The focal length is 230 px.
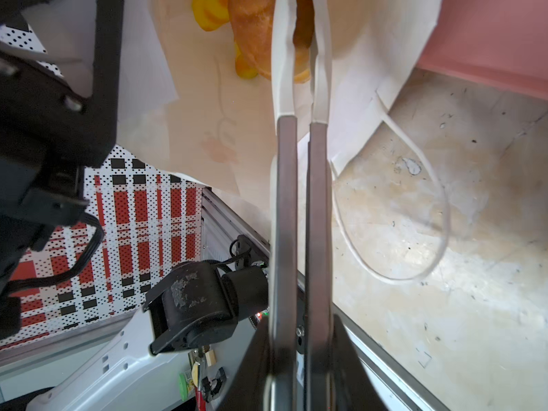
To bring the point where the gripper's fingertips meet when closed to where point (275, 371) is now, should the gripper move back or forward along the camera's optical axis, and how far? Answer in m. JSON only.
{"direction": "back", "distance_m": 0.027}

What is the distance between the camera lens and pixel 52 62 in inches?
4.75

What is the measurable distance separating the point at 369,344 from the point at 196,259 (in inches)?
20.32

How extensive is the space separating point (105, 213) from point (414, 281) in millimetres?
551

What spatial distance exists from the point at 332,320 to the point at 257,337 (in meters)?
0.02

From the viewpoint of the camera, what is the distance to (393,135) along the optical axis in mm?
181

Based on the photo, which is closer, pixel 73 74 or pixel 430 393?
pixel 73 74

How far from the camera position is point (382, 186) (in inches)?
7.62

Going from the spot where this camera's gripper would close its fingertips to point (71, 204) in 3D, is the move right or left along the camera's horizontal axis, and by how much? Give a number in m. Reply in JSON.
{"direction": "left", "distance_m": 0.096}

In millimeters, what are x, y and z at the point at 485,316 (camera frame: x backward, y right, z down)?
(-141, 141, 70)

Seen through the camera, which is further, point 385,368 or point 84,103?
point 385,368

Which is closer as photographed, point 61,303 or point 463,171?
point 463,171

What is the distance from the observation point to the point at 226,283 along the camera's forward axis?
1.023ft

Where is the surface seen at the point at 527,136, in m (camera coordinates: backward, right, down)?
(-0.117, 0.144, -0.037)

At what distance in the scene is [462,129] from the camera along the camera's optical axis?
0.14 metres

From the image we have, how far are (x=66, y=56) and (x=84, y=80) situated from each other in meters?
0.01

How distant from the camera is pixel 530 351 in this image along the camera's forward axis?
12.4 cm

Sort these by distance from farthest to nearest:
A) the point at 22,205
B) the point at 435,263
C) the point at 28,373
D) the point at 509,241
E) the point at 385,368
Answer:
the point at 28,373, the point at 385,368, the point at 435,263, the point at 509,241, the point at 22,205

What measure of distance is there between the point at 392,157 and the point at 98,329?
0.67 m

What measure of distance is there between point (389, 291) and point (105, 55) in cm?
24.5

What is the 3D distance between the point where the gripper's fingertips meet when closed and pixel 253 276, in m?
0.24

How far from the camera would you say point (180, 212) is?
0.58 metres

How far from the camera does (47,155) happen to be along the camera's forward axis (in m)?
0.12

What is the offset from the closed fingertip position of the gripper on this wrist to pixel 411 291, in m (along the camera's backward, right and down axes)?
(-0.086, 0.105, 0.017)

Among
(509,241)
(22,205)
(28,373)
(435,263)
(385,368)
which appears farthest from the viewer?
(28,373)

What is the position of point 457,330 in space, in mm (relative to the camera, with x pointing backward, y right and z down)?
(-156, 133, 85)

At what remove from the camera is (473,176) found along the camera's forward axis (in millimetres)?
139
